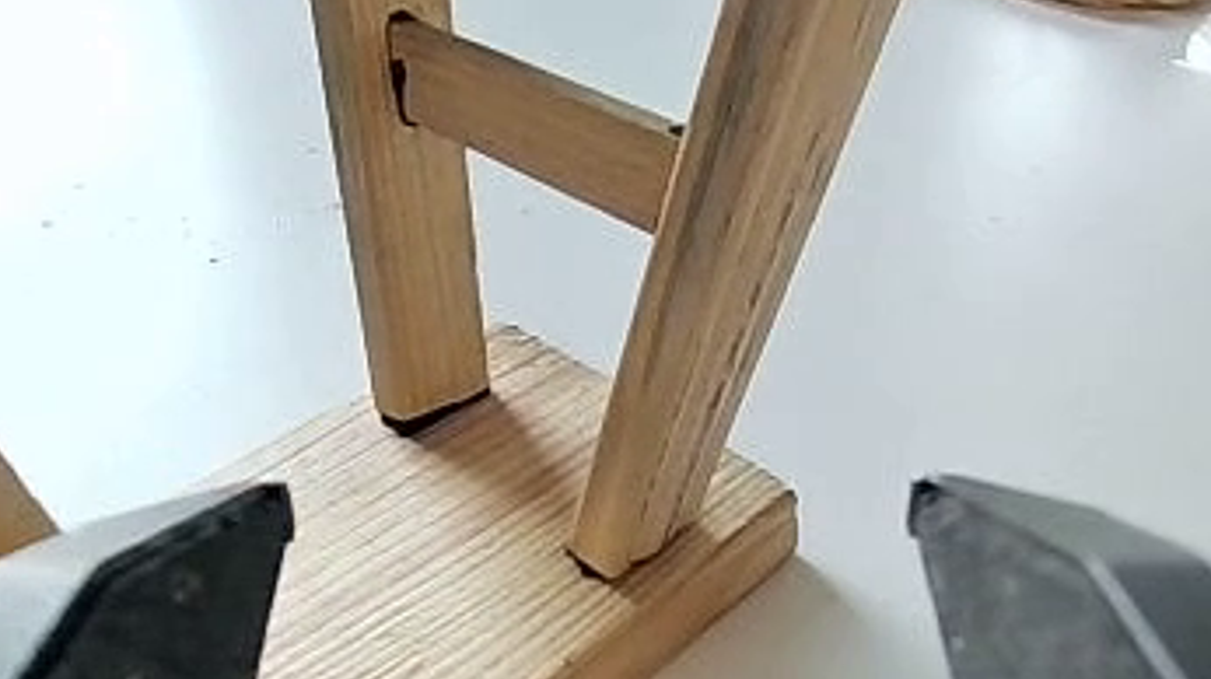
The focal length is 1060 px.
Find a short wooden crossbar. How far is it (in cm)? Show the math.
Location: (537, 127)
Edges: (505, 164), (545, 71)
Size in pixels = sqrt((545 - 505)^2 + (164 - 71)^2) = 101 px
Physical size ≈ 2.2 cm
Distance from the camera = focal length * physical size / size in pixels = 1060 * 2.2 / 101 = 23.1 cm
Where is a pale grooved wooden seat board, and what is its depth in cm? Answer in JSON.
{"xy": [418, 628], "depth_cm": 25.2}
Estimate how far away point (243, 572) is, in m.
0.094
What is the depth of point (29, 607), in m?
0.070
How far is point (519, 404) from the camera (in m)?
0.323
